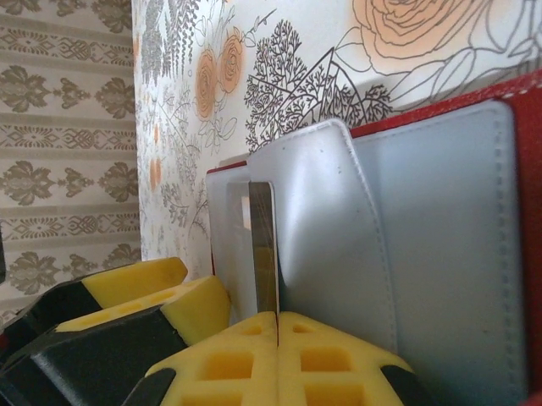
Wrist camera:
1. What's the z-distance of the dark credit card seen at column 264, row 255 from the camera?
11.4cm from the camera.
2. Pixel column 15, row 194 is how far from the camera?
Its depth is about 49.6cm.
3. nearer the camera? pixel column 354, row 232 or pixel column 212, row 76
It looks like pixel column 354, row 232 is nearer.
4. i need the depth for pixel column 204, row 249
21.0cm.
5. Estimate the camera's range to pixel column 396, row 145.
It's 6.8cm away.
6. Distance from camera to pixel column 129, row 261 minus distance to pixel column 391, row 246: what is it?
Around 50.9cm deeper.
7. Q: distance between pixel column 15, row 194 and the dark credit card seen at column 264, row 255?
It comes to 54.5cm.
